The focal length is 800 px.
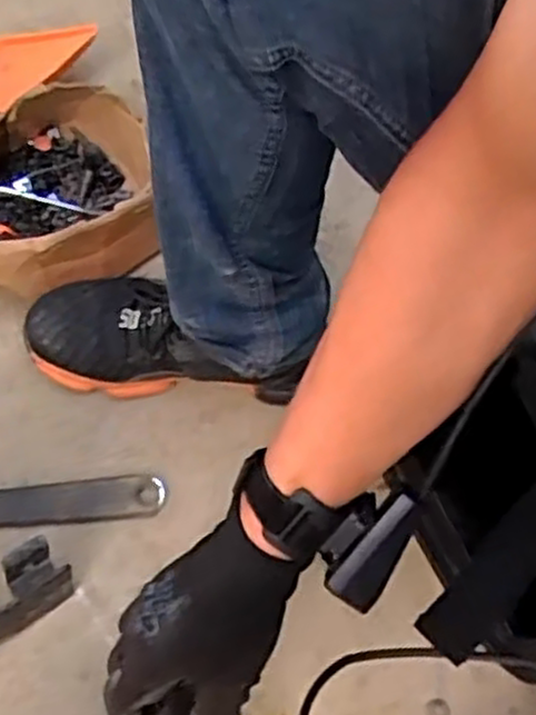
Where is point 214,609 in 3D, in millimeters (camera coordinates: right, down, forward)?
(-30, 136, 449)

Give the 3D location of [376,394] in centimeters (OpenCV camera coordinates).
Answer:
(5.2, 1.7, 39.5)

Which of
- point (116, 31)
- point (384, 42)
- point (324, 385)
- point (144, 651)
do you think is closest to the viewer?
point (384, 42)

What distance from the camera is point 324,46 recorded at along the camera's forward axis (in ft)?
1.164

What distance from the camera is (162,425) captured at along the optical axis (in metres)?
0.714

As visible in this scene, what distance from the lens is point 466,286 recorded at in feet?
1.195

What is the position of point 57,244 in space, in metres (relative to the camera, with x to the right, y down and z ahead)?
(-0.180, -0.097, 0.669)

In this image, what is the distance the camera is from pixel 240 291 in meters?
0.543

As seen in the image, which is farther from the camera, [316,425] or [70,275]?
[70,275]

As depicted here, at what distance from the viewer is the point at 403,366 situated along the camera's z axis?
38.7 cm

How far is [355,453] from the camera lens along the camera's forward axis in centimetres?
41.4

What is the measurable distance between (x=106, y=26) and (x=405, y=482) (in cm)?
66.3

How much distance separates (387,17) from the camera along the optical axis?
340 millimetres

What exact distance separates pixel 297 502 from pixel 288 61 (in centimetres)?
22.1

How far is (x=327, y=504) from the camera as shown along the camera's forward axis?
0.430m

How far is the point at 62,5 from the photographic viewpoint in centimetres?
89.1

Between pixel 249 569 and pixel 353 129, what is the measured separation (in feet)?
0.782

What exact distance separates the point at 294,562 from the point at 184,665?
0.283 feet

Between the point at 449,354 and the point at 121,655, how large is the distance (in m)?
0.268

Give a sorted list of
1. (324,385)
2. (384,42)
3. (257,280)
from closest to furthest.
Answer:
(384,42)
(324,385)
(257,280)

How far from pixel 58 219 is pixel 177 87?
1.166 feet

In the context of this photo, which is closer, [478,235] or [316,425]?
[478,235]
